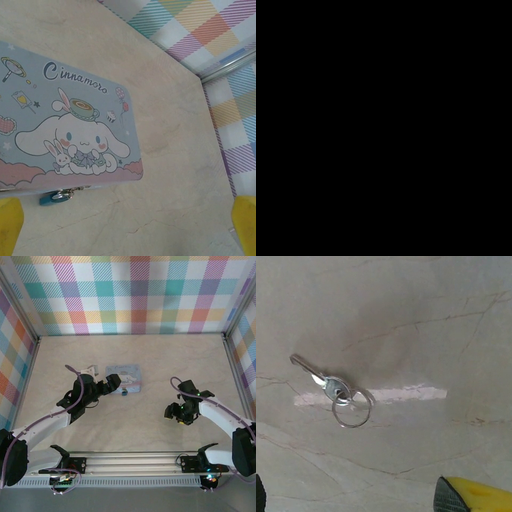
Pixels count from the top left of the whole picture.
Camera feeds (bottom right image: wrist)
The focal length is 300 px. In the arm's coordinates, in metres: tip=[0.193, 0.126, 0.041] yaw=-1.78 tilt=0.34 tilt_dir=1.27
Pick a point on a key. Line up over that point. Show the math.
Key: pixel (318, 376)
Going straight down, the gripper lands at: (374, 432)
Gap right in the image ≈ -0.025 m
Gap up in the image ≈ 0.022 m
Image right, in the arm's axes = (cos(yaw), sin(yaw)) = (cos(-1.78), sin(-1.78)) = (-0.208, -0.978)
Image up, in the arm's axes = (-sin(yaw), cos(yaw)) = (0.978, -0.208)
Move = gap right × image right + gap up × image up = -0.025 × (-0.208, -0.978) + 0.022 × (0.978, -0.208) = (0.027, 0.020) m
Target = tip + move = (0.193, 0.126) + (0.027, 0.020) = (0.220, 0.146) m
Length of the move = √(0.027² + 0.020²) = 0.034 m
Already lined up (within 0.02 m)? 0.034 ≥ 0.02, so no
